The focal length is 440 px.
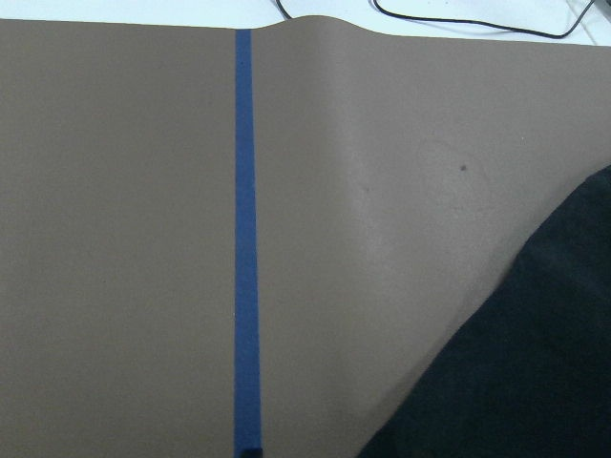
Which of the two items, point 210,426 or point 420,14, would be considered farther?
point 420,14

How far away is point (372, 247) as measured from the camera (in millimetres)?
215

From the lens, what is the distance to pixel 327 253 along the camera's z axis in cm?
21.1

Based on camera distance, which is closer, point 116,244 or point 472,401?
point 472,401

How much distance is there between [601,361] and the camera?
196 millimetres

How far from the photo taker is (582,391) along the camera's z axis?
0.615 ft

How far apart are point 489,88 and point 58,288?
0.892 feet

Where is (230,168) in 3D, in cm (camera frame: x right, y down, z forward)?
(-3.9, -3.3, 23.1)

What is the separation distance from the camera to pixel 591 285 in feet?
0.707

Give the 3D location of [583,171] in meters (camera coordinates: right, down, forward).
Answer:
(0.162, -0.035, 0.259)

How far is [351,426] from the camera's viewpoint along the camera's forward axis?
0.565ft

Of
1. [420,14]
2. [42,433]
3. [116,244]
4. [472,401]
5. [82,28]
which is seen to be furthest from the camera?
[420,14]

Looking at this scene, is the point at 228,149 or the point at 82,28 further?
the point at 82,28

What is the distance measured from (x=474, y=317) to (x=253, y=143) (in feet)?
0.465

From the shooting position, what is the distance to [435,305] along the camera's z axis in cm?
20.3

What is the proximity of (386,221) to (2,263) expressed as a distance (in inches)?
6.91

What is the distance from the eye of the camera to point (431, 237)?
0.731 feet

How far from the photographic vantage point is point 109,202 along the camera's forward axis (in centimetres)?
21.2

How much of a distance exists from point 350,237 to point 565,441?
0.401 feet

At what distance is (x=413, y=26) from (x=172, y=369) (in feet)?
1.524

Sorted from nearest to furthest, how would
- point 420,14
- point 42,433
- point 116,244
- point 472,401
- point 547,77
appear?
point 42,433 → point 472,401 → point 116,244 → point 547,77 → point 420,14

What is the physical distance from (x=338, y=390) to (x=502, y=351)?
7.5 cm

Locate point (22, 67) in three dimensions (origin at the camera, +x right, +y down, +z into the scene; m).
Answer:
(-0.162, -0.094, 0.253)
